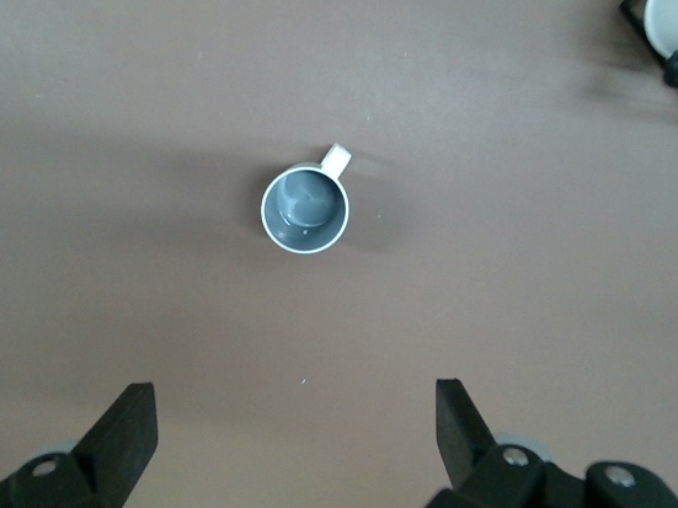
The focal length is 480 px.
Prompt: which way to nudge the arm for the handle near column 339, row 156, left or right
Response: Right.

Prompt: Determine the axial distance between the fingertips and the handle near column 339, row 156. I need it in centimetres.
Response: Around 33.1 centimeters.

